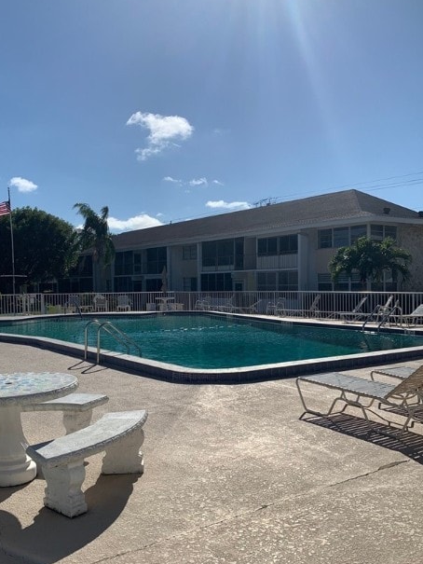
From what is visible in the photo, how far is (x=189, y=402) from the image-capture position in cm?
596

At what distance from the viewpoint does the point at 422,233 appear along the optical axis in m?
27.8

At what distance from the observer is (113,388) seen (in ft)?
22.5

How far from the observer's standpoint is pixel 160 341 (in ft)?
47.6

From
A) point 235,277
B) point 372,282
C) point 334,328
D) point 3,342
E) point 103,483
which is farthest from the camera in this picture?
point 235,277

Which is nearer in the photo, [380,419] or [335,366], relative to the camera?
[380,419]

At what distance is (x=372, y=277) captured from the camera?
2279cm

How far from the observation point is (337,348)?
42.3ft

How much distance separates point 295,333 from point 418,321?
465cm

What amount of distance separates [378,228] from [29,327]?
18.4 metres

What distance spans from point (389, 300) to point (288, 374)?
34.5ft

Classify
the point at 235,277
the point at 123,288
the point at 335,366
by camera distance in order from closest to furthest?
the point at 335,366
the point at 235,277
the point at 123,288

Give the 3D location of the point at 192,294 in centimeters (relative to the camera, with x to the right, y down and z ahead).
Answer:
(-113, 72, 2832)

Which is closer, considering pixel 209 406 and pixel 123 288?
pixel 209 406

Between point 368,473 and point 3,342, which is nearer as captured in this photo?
point 368,473

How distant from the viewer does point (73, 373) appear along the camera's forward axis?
8222 millimetres

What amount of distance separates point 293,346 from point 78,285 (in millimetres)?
42517

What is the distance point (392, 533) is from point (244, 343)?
11090mm

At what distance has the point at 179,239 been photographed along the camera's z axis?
37273 mm

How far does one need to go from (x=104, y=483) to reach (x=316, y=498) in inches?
61.7

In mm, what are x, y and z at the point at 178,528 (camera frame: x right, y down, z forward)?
(-204, 1518, 2914)

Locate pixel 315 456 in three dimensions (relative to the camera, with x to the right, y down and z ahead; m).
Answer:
(0.89, 1.50, 4.11)

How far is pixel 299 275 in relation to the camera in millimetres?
28090
